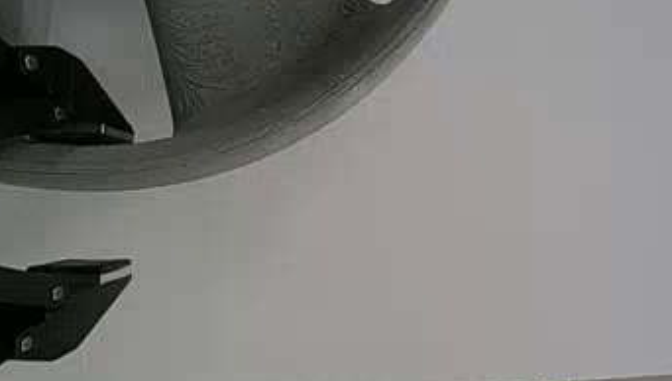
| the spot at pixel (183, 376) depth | 9.6 in |
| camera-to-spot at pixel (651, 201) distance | 10.2 in |
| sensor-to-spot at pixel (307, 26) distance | 6.2 in |
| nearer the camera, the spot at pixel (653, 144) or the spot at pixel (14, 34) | the spot at pixel (14, 34) |
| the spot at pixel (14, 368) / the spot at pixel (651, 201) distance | 15.3 in |
